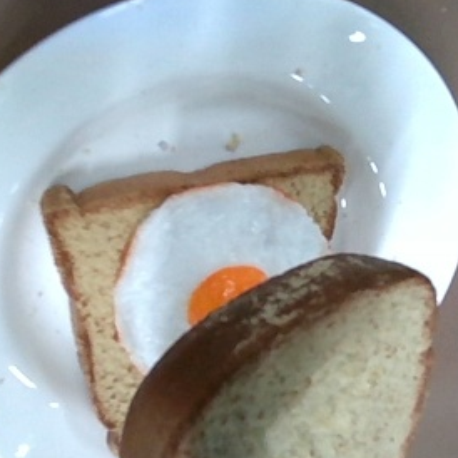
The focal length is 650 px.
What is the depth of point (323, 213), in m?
0.252
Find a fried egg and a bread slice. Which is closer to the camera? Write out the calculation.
Fried egg: at (211, 241), depth ≈ 22.4 cm
Bread slice: at (274, 420), depth ≈ 14.9 cm
Compare the depths: 14.9 < 22.4
Answer: bread slice
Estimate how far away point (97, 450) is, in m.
0.288
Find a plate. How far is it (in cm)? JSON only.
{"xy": [186, 77], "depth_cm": 20.4}
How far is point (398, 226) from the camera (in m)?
0.274
